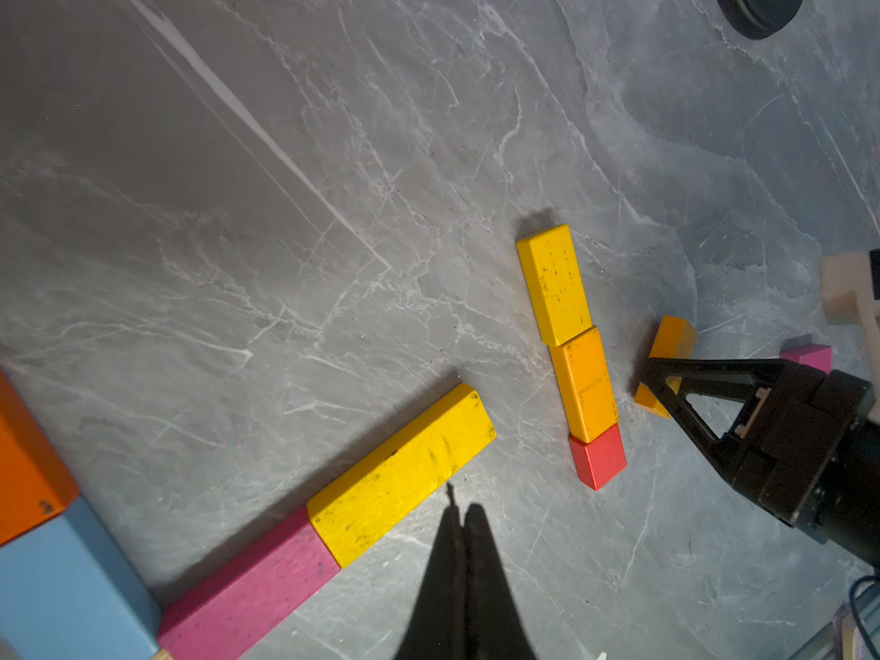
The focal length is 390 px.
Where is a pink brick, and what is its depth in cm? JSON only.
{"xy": [255, 590], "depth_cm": 15.9}
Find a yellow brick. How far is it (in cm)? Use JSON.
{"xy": [375, 493], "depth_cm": 17.9}
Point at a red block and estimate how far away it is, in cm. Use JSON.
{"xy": [601, 457], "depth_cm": 24.2}
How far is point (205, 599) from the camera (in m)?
0.153
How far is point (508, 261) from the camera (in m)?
0.220
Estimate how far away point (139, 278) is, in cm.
14.7
